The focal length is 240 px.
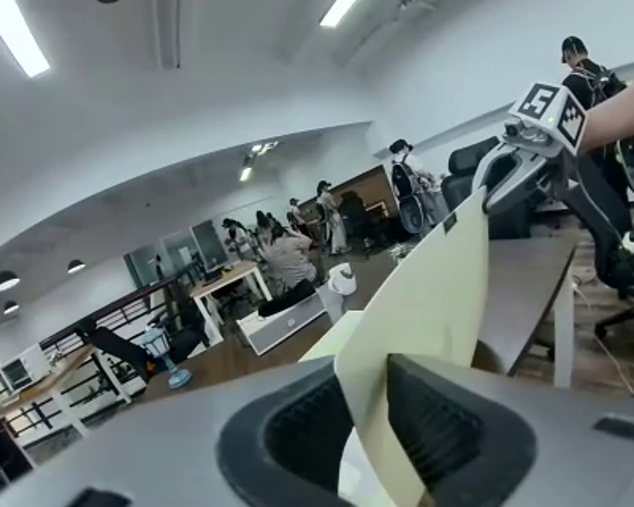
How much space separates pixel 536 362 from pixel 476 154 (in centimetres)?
120.9

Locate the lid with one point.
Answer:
(436,301)

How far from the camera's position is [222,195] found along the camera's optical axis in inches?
206.47

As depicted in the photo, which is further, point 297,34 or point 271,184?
point 271,184

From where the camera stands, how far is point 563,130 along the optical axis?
0.548 feet

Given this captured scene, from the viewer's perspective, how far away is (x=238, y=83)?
8.714 feet

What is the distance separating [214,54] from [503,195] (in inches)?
147.20

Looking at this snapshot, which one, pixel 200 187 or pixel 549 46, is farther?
pixel 200 187

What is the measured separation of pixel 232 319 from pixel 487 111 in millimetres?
4504

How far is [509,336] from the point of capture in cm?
30.5

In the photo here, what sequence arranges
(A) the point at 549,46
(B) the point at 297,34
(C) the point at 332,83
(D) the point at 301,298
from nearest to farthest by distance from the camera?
1. (D) the point at 301,298
2. (A) the point at 549,46
3. (B) the point at 297,34
4. (C) the point at 332,83

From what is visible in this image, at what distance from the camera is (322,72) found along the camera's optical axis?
3107 mm

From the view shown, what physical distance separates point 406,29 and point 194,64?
2.836 m

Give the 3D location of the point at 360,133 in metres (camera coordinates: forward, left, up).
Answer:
(3.979, -0.738, 2.193)

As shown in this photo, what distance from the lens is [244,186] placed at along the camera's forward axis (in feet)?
16.917

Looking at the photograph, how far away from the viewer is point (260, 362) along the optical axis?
62.0 cm

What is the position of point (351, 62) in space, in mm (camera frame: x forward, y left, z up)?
(3167, -428, 3102)

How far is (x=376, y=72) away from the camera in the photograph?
3.018m
